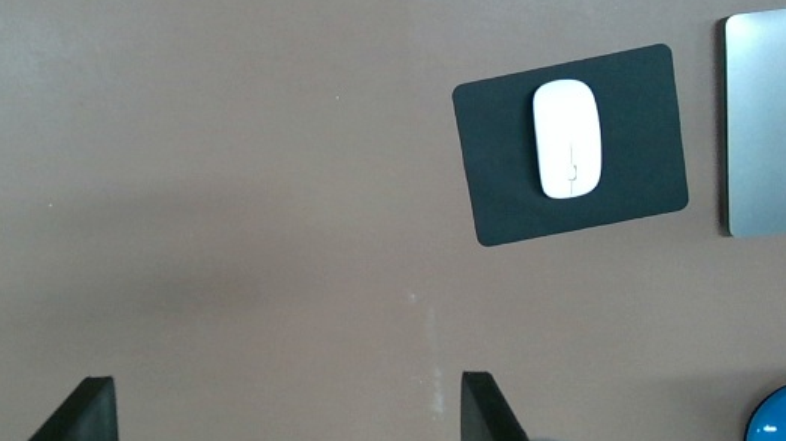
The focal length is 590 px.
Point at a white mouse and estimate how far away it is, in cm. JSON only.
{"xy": [562, 104], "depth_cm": 54.0}
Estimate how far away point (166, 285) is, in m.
0.596
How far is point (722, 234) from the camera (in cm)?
56.6
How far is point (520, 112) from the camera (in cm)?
55.3
